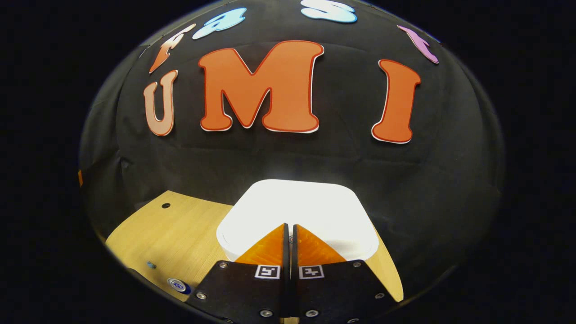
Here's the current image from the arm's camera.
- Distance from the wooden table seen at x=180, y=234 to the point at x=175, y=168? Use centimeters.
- 30.7cm.
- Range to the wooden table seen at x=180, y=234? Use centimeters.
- 35.2cm.
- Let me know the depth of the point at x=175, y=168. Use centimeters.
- 47.0cm.
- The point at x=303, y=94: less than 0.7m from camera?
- Yes.
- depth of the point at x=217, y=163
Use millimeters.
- 430mm.
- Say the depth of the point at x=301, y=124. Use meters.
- 0.339m.
